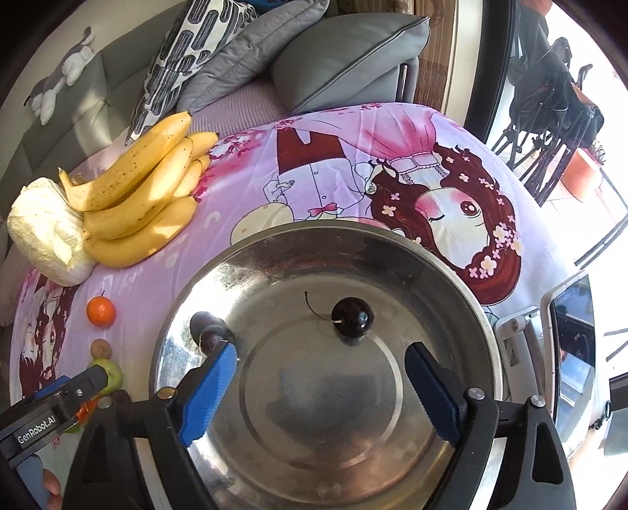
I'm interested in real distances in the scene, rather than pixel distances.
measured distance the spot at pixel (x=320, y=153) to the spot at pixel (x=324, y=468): 12.3 in
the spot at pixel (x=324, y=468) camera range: 5.0 in
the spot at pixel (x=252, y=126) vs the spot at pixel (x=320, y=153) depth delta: 3.7 in
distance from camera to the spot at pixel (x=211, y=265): 6.7 in
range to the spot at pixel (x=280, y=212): 8.7 in
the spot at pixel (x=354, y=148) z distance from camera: 10.3 in
